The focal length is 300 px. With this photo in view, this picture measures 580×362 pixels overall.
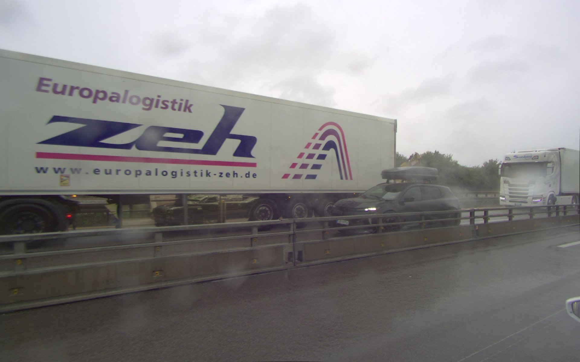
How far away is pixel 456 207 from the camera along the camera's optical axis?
26.4ft

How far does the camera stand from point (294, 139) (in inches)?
381

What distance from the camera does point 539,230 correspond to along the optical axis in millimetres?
10169

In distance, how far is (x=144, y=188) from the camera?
24.3 ft

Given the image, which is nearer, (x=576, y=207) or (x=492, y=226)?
(x=492, y=226)

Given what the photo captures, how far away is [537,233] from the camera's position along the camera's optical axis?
11.2 m

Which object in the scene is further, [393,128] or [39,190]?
[393,128]

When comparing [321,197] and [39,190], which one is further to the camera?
[321,197]

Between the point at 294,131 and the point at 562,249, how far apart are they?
10464mm

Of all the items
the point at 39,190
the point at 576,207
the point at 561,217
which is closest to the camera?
the point at 39,190

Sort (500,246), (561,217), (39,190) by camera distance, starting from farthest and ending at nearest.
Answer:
(561,217), (500,246), (39,190)

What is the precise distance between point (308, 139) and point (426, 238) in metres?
4.68

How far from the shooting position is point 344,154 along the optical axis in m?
10.5

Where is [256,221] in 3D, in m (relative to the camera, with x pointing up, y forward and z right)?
(-0.62, 5.00, -0.60)

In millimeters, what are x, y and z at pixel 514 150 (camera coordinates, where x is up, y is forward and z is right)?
(2191, 20832, 15544)

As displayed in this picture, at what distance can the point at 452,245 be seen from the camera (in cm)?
733

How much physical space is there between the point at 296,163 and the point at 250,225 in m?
5.08

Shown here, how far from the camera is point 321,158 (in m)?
10.2

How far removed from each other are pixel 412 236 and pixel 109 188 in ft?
23.9

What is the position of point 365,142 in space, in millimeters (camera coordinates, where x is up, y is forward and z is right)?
(1497, 11278, 2801)

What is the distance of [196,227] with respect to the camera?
4528mm

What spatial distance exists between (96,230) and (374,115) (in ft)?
33.0

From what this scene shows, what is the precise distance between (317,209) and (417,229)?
3.63 metres
